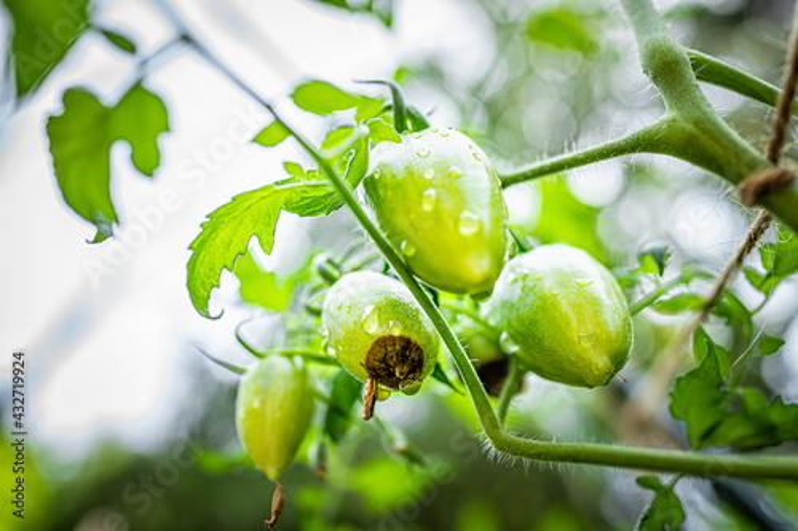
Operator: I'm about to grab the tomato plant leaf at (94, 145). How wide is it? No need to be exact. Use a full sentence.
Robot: The real-world width of the tomato plant leaf at (94, 145) is close to 4 centimeters.
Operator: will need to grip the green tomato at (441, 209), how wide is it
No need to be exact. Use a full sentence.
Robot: Width-wise, the green tomato at (441, 209) comes in at 3 centimeters.
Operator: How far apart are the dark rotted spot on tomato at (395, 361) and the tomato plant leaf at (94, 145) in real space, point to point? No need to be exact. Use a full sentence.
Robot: Going straight from the dark rotted spot on tomato at (395, 361) to the tomato plant leaf at (94, 145) covers 11 centimeters.
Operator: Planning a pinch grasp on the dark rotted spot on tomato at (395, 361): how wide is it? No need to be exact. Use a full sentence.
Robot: To grasp the dark rotted spot on tomato at (395, 361), the gripper must open about 2 centimeters.
